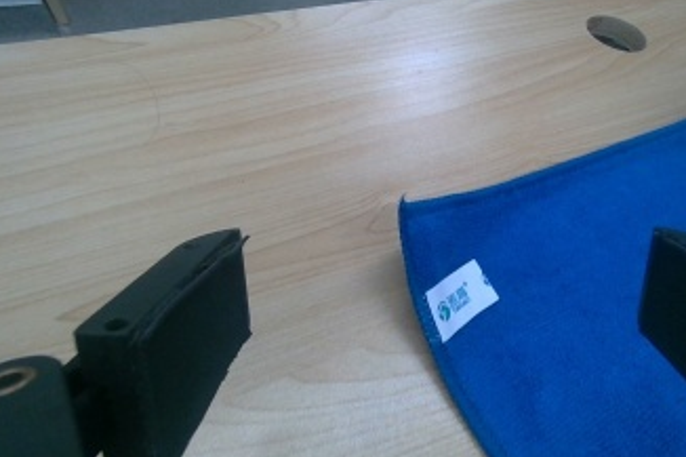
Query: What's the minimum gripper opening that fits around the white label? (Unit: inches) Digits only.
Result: 0.8
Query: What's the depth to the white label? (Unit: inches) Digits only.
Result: 7.6
